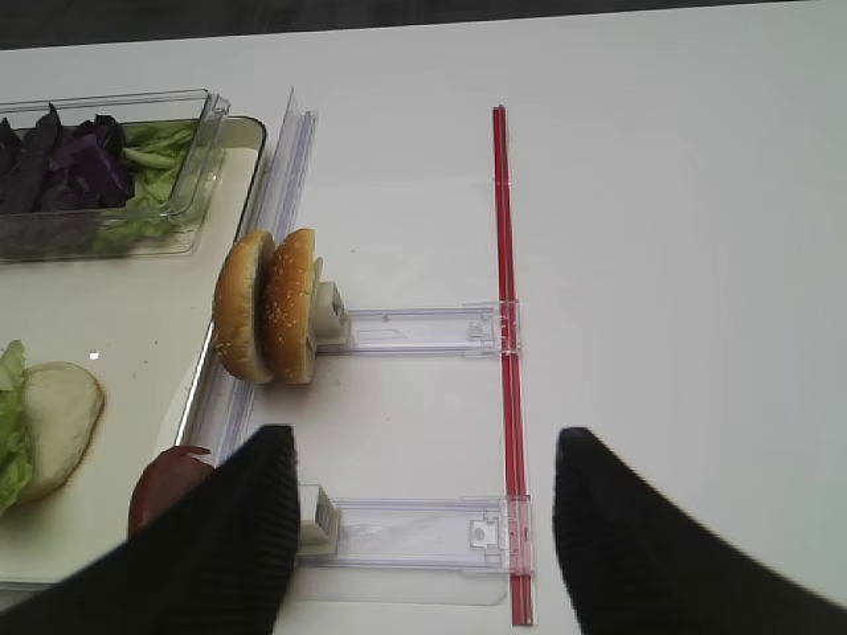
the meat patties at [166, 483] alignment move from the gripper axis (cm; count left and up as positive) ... [12.1, -11.8]
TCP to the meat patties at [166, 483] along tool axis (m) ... 0.152
